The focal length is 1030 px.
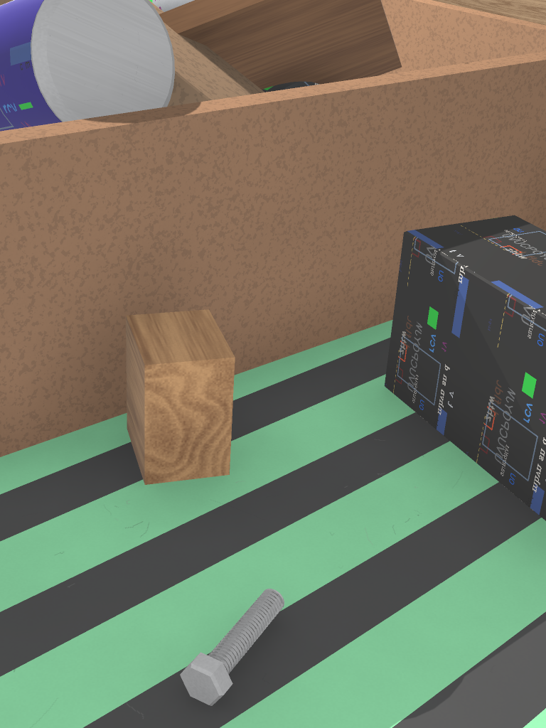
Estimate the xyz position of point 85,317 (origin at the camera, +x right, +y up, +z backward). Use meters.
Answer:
(-0.071, 0.018, -0.391)

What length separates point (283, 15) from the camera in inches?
21.29

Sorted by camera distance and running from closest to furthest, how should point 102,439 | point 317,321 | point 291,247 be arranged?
point 102,439 → point 291,247 → point 317,321

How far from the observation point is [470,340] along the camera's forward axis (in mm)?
395

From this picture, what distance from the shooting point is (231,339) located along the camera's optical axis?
44.8 cm

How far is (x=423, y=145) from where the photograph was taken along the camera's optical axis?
48.0cm

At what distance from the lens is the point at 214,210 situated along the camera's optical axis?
1.351ft

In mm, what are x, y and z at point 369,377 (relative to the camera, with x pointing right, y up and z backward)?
(43, -6, -463)

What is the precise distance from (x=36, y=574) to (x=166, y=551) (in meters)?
0.04

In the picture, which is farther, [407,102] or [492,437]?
[407,102]

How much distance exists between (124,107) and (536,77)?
220 mm

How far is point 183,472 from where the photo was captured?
0.38 meters

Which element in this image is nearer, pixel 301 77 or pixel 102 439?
pixel 102 439

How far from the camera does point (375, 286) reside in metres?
0.50

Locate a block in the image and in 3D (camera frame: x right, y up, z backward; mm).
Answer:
[179, 395], at (-33, -11, -367)

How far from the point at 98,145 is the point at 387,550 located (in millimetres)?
174

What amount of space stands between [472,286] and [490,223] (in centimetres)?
5.8

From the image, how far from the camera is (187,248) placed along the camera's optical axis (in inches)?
16.16
